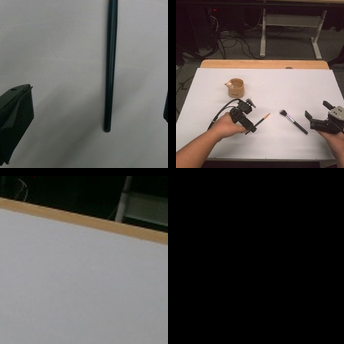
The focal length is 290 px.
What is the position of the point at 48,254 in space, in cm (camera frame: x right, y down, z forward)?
(-4.4, -0.7, 35.5)

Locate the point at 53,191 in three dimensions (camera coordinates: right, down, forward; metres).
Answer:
(-0.194, -0.431, 1.829)

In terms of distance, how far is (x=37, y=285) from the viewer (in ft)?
0.975

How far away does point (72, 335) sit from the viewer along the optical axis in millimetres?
243

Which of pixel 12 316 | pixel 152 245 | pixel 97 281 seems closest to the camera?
pixel 12 316

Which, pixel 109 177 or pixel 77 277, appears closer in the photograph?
pixel 77 277

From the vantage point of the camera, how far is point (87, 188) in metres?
1.740

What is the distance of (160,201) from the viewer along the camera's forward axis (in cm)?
168.9

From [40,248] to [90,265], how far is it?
0.069m

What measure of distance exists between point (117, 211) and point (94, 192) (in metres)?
0.170

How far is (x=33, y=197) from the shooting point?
1988mm

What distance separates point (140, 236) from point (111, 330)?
24.3cm

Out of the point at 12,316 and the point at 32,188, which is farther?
the point at 32,188

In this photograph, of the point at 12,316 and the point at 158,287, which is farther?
the point at 158,287

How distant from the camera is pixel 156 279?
34.1cm

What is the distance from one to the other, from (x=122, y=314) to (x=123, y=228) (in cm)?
24.0

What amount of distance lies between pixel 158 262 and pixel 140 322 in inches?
4.79

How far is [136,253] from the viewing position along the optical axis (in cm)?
39.0

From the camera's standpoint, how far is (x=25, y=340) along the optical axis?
0.228 meters

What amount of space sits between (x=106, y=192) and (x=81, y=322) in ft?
5.023

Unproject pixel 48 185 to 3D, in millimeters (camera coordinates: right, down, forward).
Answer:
(-231, -474, 1861)

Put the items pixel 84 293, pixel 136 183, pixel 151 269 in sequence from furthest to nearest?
pixel 136 183 > pixel 151 269 > pixel 84 293

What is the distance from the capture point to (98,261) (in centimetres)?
35.9
